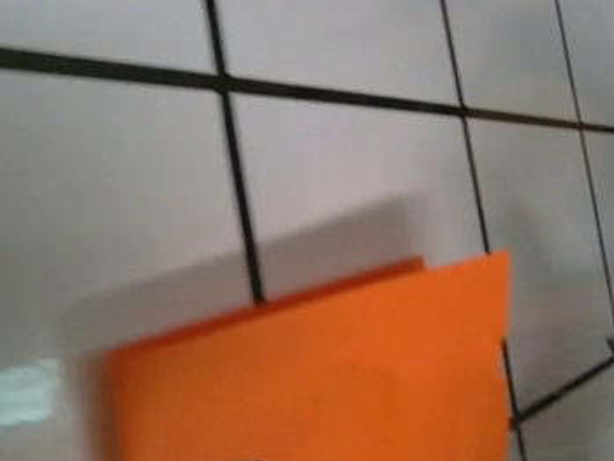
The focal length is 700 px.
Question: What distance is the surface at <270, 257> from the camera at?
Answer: Approximately 15.1 cm

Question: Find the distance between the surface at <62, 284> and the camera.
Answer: Approximately 11.7 cm

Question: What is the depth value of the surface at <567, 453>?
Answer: Approximately 23.9 cm

